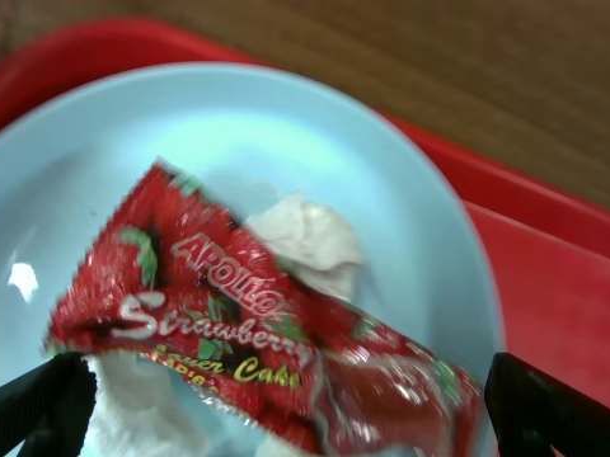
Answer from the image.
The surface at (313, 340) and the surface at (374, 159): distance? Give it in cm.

7

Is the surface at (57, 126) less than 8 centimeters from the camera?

no

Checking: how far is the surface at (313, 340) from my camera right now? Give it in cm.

11

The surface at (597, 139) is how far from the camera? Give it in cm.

20

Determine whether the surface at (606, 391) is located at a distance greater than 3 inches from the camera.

yes

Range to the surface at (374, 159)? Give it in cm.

14

